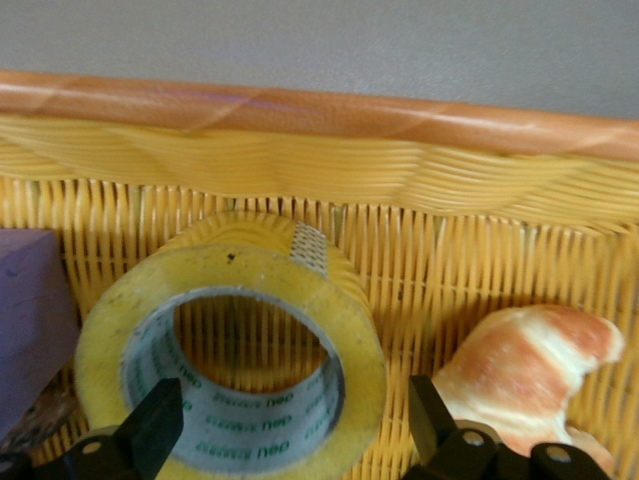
Query: After turning the image 90 degrees clockwise, is the croissant above or below the tape?
Result: Below.
Query: Suppose the robot spins its wrist half a turn around the camera's viewing axis. Would the tape then appear right or left of the croissant?
Result: Right.
